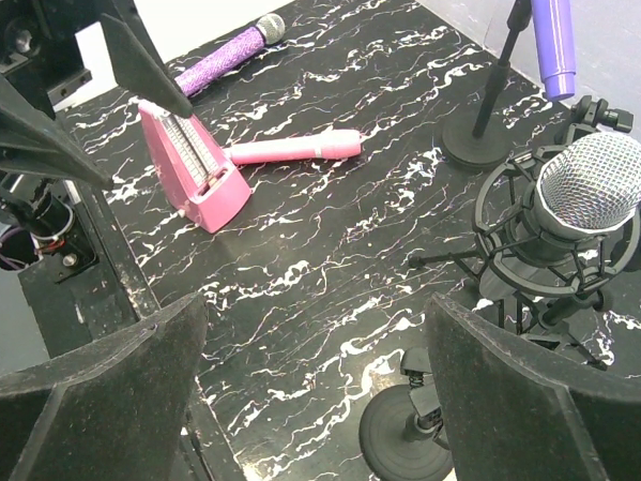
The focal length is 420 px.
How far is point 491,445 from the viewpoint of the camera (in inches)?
3.58

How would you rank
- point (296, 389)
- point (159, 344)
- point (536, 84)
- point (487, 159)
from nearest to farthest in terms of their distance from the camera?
1. point (159, 344)
2. point (296, 389)
3. point (487, 159)
4. point (536, 84)

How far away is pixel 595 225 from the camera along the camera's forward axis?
0.214m

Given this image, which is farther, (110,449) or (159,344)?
(159,344)

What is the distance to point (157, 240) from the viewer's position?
2.050 feet

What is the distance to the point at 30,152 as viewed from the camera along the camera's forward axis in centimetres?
27.4

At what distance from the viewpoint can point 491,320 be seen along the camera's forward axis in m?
0.526

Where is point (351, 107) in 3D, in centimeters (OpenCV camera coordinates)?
(5.3, -22.8, 72.4)

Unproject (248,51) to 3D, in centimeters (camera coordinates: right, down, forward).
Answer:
(-13.4, -35.1, 78.4)

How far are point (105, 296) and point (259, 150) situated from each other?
31.1 cm

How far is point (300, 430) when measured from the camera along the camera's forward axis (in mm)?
482

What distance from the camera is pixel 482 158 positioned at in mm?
631

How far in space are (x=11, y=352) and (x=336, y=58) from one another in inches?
27.81

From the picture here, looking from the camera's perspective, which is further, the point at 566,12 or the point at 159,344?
the point at 566,12

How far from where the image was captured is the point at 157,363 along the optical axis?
10.3 centimetres

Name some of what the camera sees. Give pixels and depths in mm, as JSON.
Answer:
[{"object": "pink microphone", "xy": [296, 148], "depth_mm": 649}]

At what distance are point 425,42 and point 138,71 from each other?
2.054ft

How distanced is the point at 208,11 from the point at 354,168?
49.2 centimetres
